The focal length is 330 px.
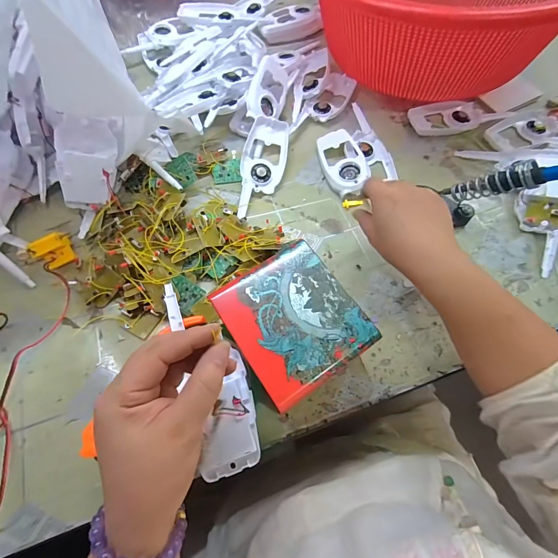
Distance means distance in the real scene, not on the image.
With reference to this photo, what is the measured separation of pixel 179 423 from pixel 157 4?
2.283 feet

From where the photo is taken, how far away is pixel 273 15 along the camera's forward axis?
58.0 cm

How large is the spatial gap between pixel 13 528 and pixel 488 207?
0.626 meters

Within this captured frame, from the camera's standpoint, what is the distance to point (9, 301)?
0.396 m

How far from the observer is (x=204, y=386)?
20.1 centimetres

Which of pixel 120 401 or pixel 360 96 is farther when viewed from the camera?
pixel 360 96

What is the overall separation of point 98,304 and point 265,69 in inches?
15.73

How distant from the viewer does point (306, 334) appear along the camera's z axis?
288 millimetres

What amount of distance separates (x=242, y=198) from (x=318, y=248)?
0.123m

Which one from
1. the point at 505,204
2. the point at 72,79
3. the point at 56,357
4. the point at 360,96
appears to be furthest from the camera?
the point at 360,96

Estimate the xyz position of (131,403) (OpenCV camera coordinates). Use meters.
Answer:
(-0.083, 0.069, 0.191)

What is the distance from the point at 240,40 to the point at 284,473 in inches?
23.50

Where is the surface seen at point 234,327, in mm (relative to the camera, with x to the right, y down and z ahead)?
(-39, 41, 292)

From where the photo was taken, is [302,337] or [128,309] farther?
[128,309]

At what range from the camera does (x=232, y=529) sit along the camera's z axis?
1.179 ft

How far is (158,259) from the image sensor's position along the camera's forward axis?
38.9cm

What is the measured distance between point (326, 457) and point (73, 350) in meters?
0.307

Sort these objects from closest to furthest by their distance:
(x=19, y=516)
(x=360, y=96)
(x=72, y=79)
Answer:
(x=72, y=79) → (x=19, y=516) → (x=360, y=96)

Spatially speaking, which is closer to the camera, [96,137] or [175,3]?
[96,137]

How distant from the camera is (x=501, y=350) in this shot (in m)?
0.277

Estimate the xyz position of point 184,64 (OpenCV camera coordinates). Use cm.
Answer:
(-14.3, -32.6, 48.9)

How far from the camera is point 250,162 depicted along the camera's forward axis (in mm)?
459

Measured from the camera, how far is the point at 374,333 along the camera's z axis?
289 mm
